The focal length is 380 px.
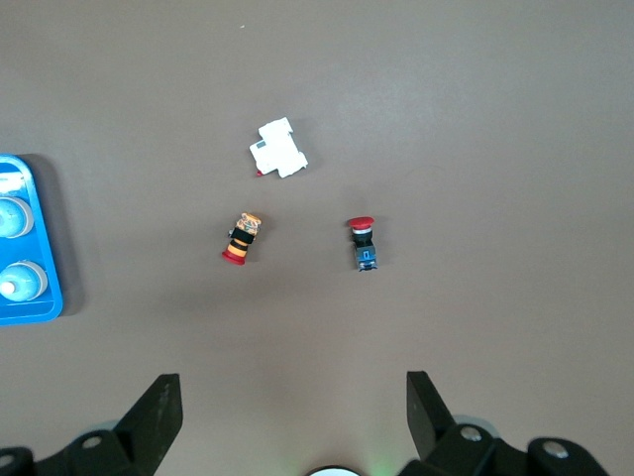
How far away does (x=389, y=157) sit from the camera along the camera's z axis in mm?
584

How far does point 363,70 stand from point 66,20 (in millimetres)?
430

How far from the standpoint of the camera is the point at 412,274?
2.050 feet

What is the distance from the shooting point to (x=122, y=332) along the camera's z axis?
0.648 m

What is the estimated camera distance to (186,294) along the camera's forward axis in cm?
63.2

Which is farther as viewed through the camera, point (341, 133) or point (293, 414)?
point (293, 414)

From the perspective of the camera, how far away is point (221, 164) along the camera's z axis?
1.922ft

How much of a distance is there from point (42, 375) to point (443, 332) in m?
0.702

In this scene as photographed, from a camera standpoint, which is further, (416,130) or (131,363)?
(131,363)

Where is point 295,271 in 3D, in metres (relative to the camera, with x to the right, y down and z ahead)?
(-0.038, 0.051, 0.623)

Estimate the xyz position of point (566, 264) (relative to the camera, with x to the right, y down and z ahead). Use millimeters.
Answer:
(403, 40, 621)

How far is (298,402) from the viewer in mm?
677

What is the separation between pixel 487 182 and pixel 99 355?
2.318ft

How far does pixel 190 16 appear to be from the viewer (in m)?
0.541

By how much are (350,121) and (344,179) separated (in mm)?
87

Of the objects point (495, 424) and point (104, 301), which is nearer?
point (104, 301)

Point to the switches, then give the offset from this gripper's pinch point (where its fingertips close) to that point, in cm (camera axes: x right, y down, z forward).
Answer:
(242, 239), offset (-10.6, -6.0, 41.9)

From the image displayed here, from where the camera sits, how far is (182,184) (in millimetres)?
593
